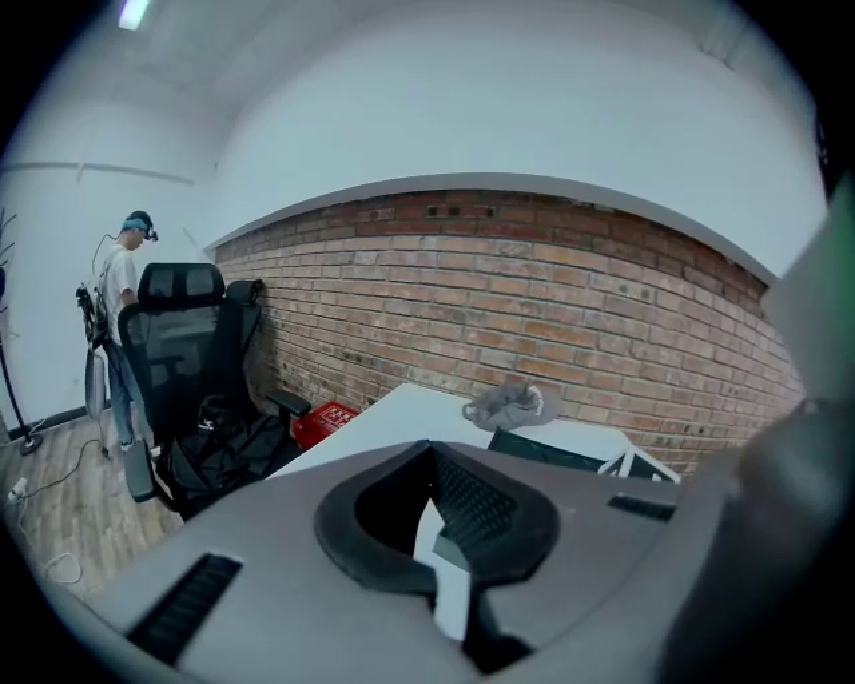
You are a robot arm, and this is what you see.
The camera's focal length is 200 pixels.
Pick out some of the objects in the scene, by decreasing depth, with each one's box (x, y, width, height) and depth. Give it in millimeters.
1. black mesh office chair: [226, 279, 37, 76]; 936 mm
2. red box: [294, 402, 65, 48]; 782 mm
3. gray cloth: [462, 382, 99, 50]; 494 mm

